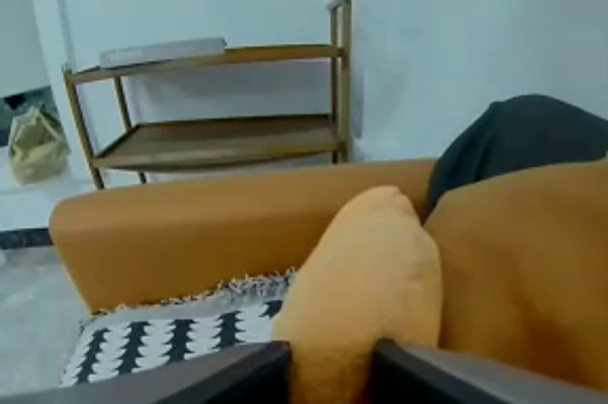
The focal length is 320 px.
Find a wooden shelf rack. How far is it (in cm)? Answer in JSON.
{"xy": [215, 142], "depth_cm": 83.4}
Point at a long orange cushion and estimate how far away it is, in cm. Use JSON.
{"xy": [206, 225], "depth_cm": 38.3}
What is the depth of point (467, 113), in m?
0.530
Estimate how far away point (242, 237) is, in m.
0.394
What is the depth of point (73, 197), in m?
0.394
